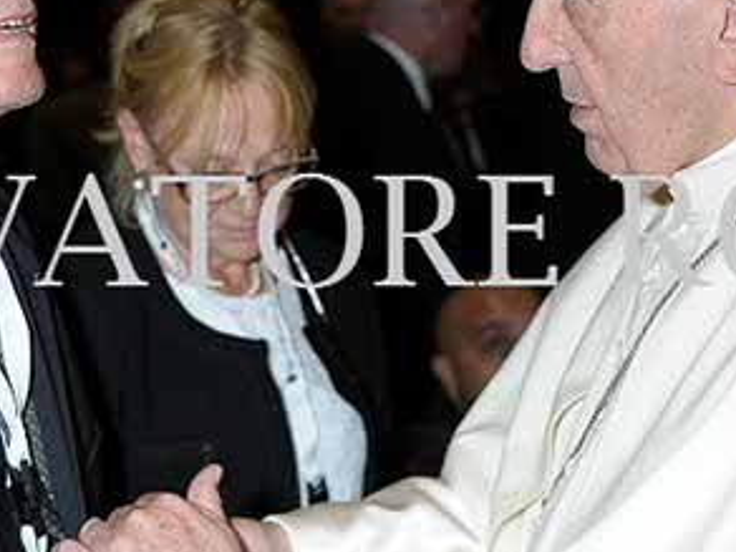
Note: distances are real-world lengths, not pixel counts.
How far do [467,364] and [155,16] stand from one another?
1.28 metres

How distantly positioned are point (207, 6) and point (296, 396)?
2.70 feet

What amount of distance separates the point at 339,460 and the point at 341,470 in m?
0.02

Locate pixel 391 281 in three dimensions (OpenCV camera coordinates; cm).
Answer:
(7, 2, 507)

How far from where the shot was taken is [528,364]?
108 inches

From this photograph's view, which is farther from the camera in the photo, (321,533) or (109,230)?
(109,230)

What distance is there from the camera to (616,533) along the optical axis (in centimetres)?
195

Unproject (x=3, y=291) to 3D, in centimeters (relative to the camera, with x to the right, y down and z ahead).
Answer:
(-52, 2, 230)

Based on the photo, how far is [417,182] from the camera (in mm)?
5792

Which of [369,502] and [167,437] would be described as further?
[167,437]

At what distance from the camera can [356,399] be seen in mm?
3475

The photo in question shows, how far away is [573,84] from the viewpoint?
7.35ft

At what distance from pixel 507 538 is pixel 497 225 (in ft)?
7.58

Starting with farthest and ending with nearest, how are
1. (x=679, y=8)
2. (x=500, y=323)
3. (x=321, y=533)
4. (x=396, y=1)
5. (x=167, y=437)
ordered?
(x=396, y=1) → (x=500, y=323) → (x=167, y=437) → (x=321, y=533) → (x=679, y=8)

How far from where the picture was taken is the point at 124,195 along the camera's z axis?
3.48 metres

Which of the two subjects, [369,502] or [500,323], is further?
[500,323]

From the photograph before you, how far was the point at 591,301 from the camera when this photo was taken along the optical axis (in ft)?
8.77

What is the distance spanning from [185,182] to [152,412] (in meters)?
0.48

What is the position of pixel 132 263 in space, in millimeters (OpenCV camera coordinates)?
(-476, -25, 3299)

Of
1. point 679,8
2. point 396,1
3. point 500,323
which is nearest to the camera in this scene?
point 679,8

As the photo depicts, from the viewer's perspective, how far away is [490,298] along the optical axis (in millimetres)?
4143

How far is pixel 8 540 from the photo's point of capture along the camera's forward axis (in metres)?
2.02

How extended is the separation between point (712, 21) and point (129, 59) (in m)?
1.65
